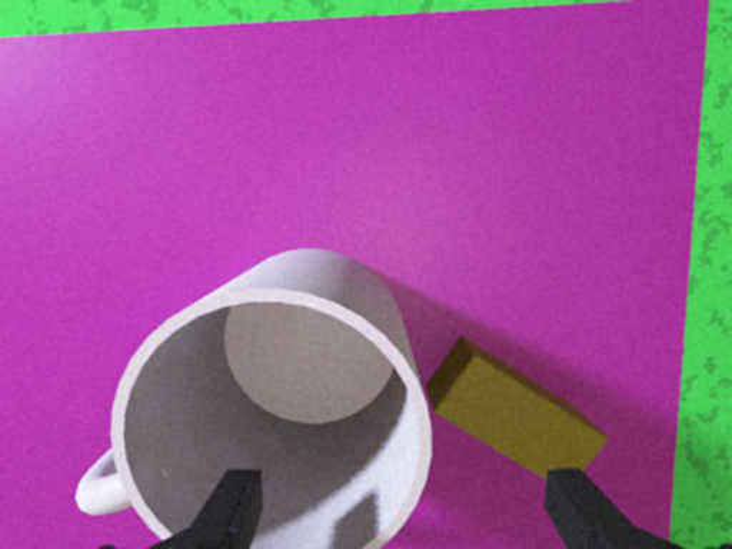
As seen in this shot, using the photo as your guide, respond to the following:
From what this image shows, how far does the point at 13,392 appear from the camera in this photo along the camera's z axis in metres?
0.193

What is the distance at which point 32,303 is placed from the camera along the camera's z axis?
0.186 m

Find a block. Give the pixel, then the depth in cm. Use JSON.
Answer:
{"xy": [511, 411], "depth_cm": 16.6}

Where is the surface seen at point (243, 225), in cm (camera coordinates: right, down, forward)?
(-5.0, -2.0, 18.0)

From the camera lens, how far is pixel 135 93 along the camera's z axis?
0.171m

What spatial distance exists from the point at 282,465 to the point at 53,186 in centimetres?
14.4

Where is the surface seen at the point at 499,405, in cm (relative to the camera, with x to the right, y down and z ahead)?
(5.1, 5.0, 16.6)

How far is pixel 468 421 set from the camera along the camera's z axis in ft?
0.548

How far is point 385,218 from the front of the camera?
17.9cm

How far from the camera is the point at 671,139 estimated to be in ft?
0.570

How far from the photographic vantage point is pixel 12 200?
0.179 metres

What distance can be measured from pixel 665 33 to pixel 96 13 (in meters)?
0.218

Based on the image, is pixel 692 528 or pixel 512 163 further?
pixel 692 528

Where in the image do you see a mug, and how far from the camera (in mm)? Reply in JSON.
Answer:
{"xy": [275, 409], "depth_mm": 190}

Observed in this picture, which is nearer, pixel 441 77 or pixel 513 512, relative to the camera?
pixel 441 77

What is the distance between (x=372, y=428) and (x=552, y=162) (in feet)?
0.416

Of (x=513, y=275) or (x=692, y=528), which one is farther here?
(x=692, y=528)

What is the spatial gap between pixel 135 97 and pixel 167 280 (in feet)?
0.241

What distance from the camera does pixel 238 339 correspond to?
18.4 centimetres
